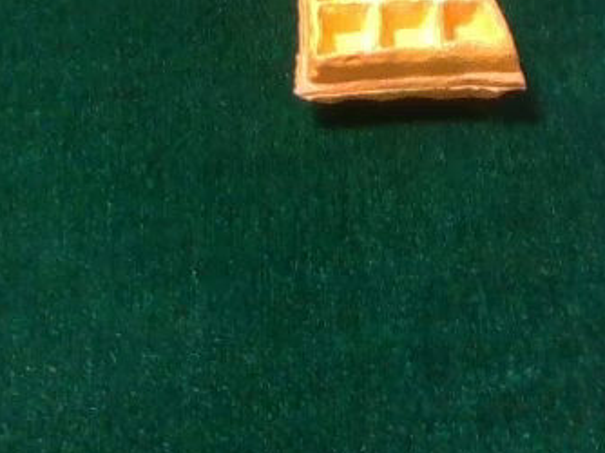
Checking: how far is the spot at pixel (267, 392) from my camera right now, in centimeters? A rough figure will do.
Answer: 38 centimeters.
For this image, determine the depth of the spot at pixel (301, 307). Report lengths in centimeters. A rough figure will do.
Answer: About 39 centimeters from the camera.
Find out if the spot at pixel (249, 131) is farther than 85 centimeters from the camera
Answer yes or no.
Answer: no
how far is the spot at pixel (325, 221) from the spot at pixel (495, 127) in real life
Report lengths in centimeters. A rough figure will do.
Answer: Roughly 8 centimeters in a straight line.
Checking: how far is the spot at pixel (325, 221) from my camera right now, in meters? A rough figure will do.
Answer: 0.41 meters, roughly.
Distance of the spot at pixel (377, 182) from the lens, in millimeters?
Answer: About 415 millimeters.
